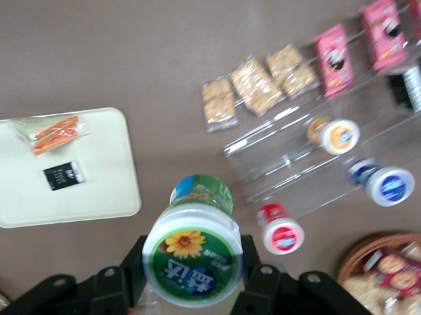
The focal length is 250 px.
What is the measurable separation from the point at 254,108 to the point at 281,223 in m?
0.253

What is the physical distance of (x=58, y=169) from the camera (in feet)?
1.959

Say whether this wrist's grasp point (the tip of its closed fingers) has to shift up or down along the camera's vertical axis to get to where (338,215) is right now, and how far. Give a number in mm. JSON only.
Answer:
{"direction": "down", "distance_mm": 90}

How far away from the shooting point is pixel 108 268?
0.107m

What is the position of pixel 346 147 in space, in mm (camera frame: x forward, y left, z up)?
(423, -223, 18)

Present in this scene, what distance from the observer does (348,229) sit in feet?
2.090

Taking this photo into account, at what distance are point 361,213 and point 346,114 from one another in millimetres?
254

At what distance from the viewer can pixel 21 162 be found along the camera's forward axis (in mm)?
611

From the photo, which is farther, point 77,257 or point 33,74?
point 77,257

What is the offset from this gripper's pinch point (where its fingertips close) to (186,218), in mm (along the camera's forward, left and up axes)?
(-29, 4, 23)

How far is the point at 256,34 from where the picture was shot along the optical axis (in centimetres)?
54.2

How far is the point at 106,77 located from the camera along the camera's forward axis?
1.862ft

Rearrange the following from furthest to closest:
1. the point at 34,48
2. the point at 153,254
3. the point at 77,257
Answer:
1. the point at 77,257
2. the point at 34,48
3. the point at 153,254

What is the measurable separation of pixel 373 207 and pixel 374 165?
0.275 m

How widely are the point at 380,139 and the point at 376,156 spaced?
0.038m

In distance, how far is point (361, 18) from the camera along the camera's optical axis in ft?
1.741

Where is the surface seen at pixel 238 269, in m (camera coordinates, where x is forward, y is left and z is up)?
(0.131, -0.013, -0.058)

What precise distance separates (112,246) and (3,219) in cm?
28.7

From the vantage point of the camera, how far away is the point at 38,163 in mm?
611

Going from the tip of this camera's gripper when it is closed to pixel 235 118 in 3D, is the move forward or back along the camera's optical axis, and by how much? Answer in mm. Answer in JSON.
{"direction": "forward", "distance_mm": 380}

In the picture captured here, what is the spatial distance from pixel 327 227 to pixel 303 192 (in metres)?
0.118

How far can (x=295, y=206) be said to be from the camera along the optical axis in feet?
2.052

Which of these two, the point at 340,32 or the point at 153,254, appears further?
the point at 340,32

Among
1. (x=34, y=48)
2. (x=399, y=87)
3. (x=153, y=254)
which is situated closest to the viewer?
(x=153, y=254)

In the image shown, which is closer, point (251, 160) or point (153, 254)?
point (153, 254)

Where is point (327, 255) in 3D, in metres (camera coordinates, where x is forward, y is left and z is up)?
(0.654, -0.296, -0.255)

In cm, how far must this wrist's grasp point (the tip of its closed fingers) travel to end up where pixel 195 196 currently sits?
3.0
